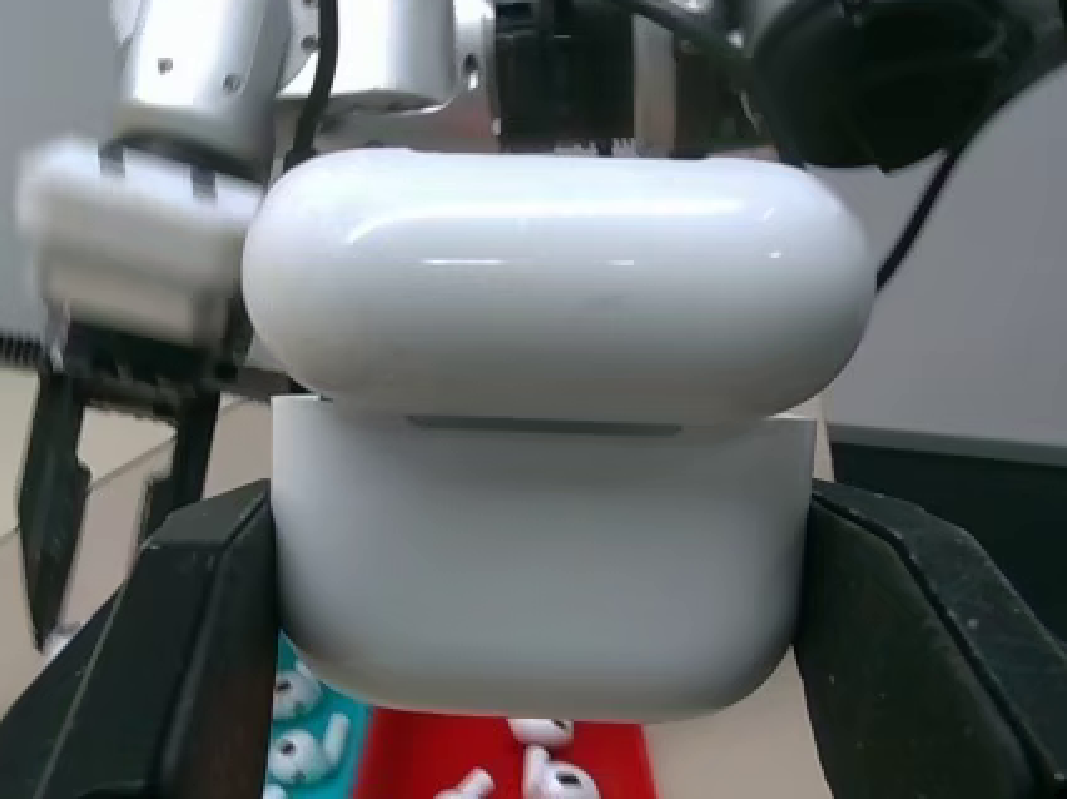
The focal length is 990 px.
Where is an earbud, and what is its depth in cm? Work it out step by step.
Position in the image: (559, 790)
Opposite edges: (524, 785), (594, 785)
Apparent size = 594 − 524 = 70 px
Actual size ≈ 1.8 cm
Distance from the camera = focal length × actual size / apparent size = 990 × 1.8 / 70 = 25.5 cm
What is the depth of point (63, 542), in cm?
26.2
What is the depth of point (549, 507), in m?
0.086
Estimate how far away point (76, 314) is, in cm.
24.8
